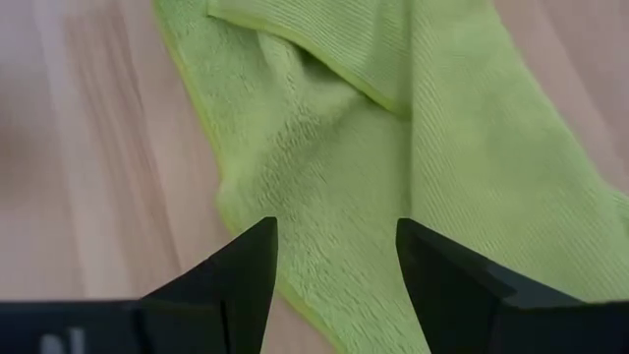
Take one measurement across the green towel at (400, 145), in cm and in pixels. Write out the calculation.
Actual size ≈ 18.5 cm
Edge pixels: (218, 196), (550, 104)
Size in pixels = √((550 - 218)² + (196 - 104)²) = 345 px
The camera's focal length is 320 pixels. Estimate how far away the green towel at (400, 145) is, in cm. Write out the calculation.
Depth = focal length × actual size / size in pixels = 320 × 18.5 / 345 = 17.2 cm
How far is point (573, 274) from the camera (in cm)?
15.5
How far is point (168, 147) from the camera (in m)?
0.17
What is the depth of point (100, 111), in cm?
17.3
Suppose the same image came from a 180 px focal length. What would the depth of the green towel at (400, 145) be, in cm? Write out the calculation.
Depth = focal length × actual size / size in pixels = 180 × 18.5 / 345 = 9.7 cm
